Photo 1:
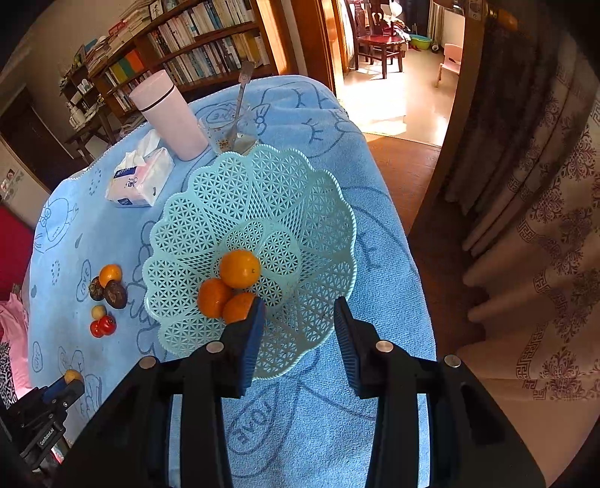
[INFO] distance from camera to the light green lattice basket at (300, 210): 221mm
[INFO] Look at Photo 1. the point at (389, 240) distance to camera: 192mm
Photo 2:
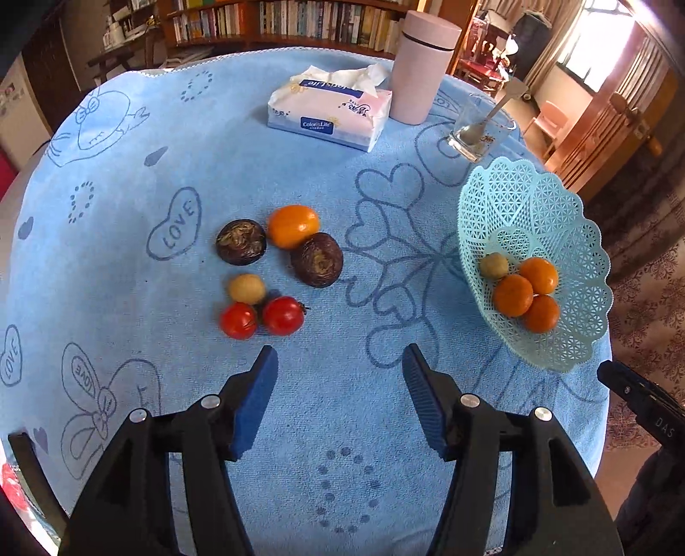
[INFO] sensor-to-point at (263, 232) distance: 209mm
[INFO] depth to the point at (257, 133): 260mm
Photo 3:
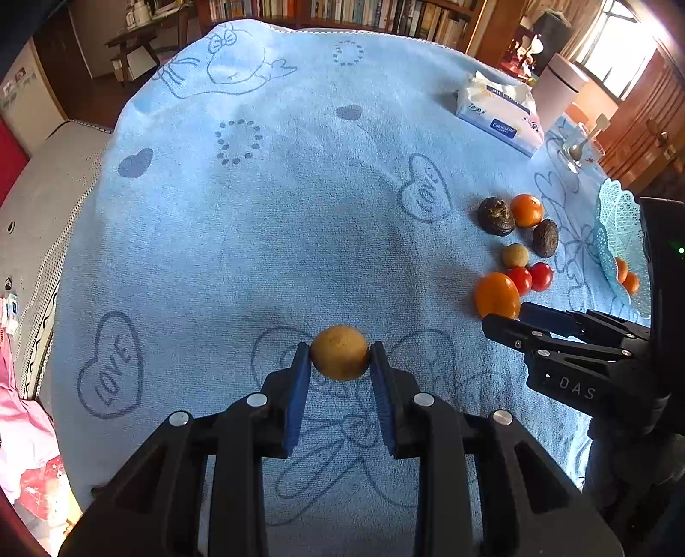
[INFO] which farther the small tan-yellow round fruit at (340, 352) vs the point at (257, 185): the point at (257, 185)
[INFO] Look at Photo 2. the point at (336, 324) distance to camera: 200mm
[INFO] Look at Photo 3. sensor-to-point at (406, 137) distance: 242mm
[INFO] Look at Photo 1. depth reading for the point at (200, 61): 888mm
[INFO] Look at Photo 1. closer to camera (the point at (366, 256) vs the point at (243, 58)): the point at (366, 256)
